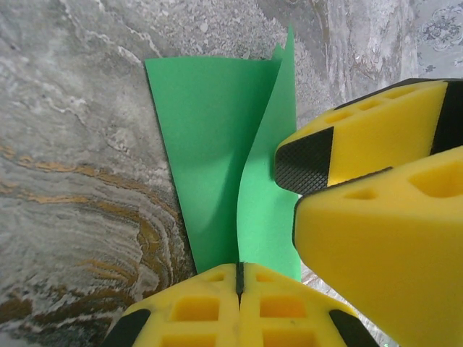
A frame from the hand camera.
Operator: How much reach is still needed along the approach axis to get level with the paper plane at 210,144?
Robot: 0.7 inches
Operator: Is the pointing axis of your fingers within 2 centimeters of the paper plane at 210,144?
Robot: no
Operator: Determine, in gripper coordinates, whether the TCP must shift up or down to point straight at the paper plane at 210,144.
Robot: up
